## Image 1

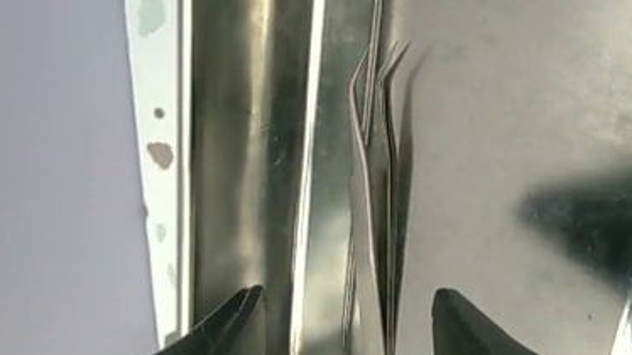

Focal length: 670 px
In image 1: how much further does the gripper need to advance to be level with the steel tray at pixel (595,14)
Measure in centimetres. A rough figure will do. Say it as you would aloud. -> Five centimetres.
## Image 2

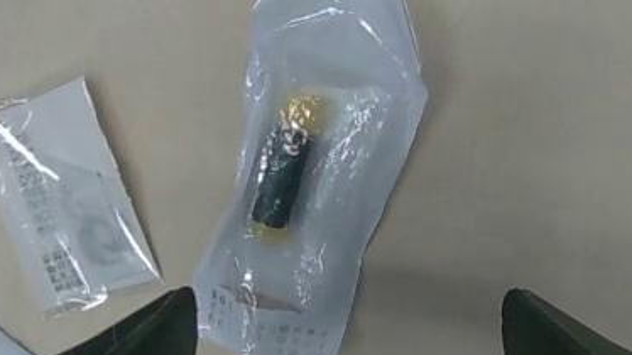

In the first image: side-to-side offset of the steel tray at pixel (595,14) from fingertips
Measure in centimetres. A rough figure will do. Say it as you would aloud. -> Right: six centimetres.
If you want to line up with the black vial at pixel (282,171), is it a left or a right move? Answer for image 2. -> Left.
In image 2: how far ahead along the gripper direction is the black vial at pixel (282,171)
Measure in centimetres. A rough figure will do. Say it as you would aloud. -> Five centimetres.
